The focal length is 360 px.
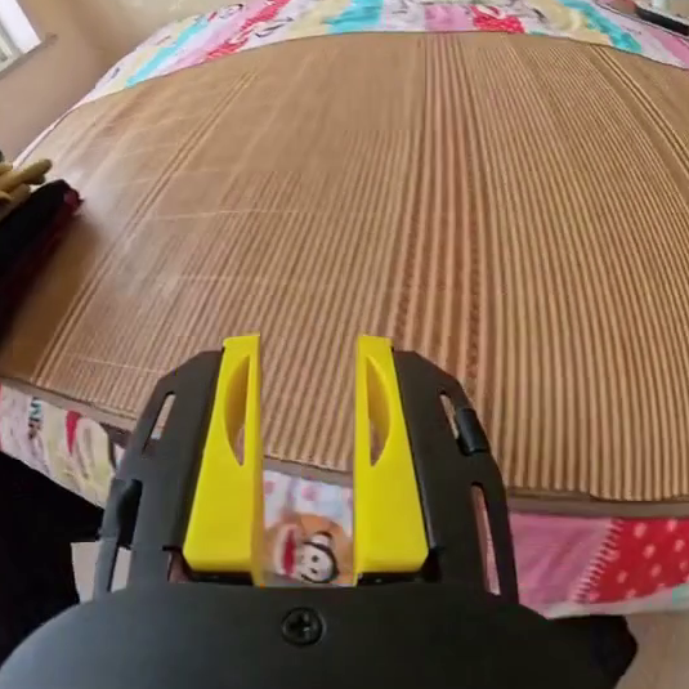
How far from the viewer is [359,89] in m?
0.46

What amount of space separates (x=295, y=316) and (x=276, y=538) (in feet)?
0.54

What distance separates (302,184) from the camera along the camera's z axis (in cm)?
36.0

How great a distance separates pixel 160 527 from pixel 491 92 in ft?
1.92

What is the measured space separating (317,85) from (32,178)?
0.46m

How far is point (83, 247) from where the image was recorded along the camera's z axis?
391mm

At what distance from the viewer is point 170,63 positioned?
795 mm

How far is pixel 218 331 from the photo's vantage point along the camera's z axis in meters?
0.28

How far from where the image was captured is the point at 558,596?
0.556 ft

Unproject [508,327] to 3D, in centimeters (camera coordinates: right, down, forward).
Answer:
(11.8, -1.2, 24.7)

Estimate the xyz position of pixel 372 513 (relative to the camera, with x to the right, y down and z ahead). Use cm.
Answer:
(0.6, 3.4, 6.8)

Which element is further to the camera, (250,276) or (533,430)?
(250,276)

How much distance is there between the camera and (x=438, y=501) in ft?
0.23

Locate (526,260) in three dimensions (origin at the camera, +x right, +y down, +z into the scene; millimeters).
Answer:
(149, -67, 272)

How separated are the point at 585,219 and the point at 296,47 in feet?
2.29

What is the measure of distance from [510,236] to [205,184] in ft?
1.14

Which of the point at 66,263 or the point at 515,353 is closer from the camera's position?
the point at 515,353

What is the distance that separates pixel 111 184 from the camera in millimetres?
464

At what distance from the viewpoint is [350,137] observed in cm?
39.5

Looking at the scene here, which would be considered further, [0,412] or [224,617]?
[0,412]

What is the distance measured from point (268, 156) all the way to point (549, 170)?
0.32m

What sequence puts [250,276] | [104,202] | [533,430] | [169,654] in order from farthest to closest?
1. [104,202]
2. [250,276]
3. [533,430]
4. [169,654]

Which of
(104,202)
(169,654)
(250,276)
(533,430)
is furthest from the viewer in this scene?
(104,202)
